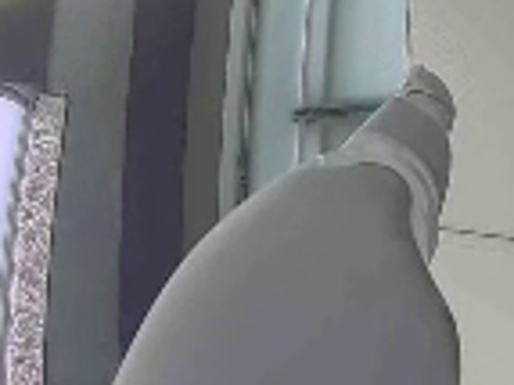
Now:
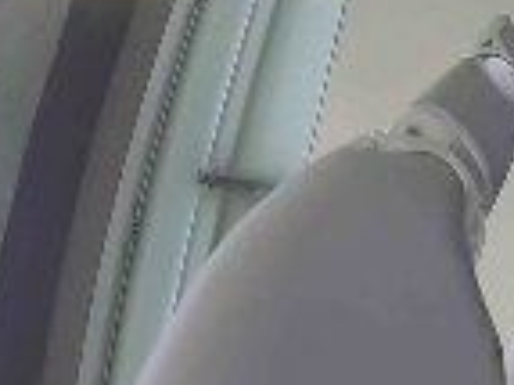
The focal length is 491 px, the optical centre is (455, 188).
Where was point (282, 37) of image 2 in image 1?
out of view
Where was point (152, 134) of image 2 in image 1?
[242, 87]
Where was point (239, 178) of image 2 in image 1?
[333, 106]
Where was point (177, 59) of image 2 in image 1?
[253, 5]
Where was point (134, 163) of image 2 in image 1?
[230, 121]
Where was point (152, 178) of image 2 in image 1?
[251, 130]
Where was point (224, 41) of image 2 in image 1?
out of view
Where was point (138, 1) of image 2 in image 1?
out of view
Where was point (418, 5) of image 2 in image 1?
out of view
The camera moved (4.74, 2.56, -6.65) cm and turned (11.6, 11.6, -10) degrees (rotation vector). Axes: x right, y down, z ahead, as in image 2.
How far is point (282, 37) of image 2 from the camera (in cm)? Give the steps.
Same point in image 1: out of view, so can't triangulate
Estimated depth ≈ 168.8 cm
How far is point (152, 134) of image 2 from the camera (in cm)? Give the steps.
Same point in image 1: (242, 87)
Lens distortion: too large to triangulate
Estimated depth ≈ 143.5 cm
